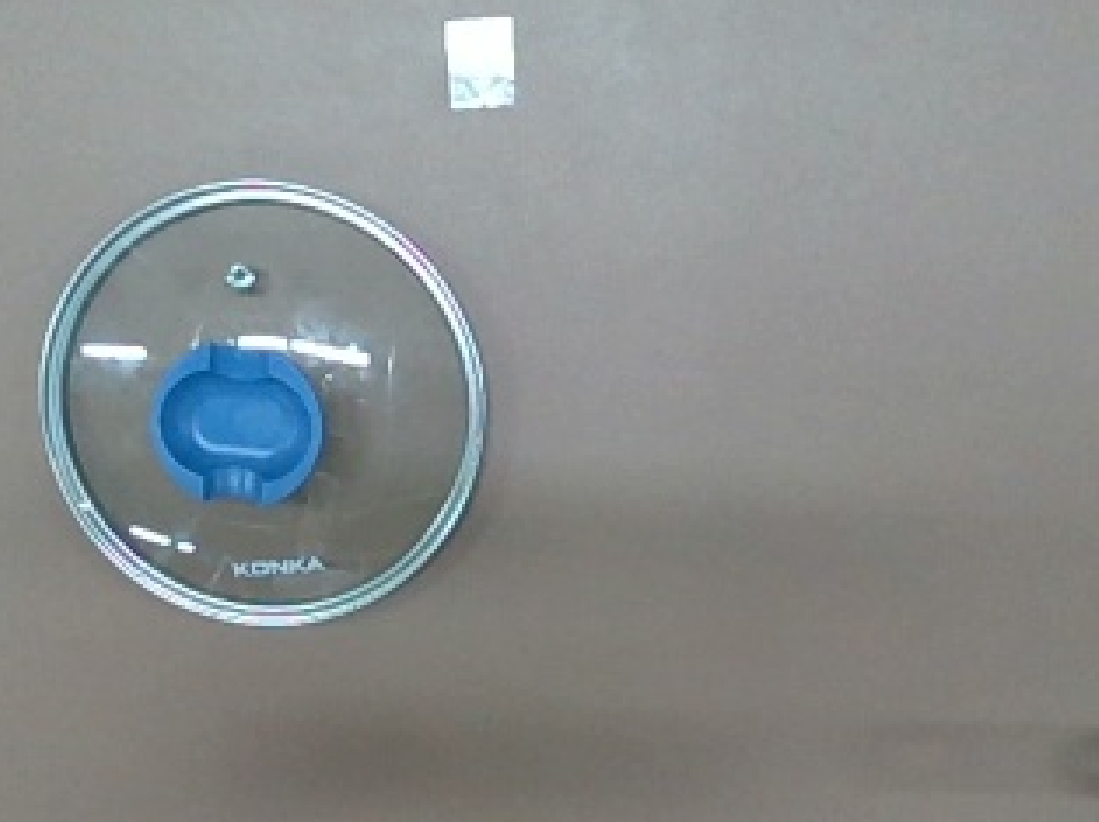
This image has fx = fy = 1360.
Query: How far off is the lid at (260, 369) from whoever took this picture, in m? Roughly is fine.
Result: 0.49
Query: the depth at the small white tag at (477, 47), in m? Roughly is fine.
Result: 0.49
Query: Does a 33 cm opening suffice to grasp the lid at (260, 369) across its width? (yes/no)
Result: yes
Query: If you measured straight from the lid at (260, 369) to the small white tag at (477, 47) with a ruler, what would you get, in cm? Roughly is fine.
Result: 14
